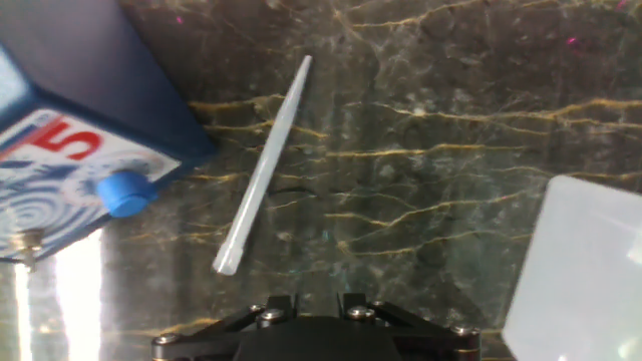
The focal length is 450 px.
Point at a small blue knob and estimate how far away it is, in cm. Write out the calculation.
Position in the image: (125, 190)
Endpoints: (116, 173), (138, 211)
Size in the image = √((138 - 116)² + (211 - 173)²) = 44 px
Physical size ≈ 2.2 cm
Distance from the camera = focal length × physical size / size in the image = 450 × 2.2 / 44 = 22.5 cm
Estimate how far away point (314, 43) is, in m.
0.283
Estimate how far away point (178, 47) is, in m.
0.284
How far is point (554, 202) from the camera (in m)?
0.286
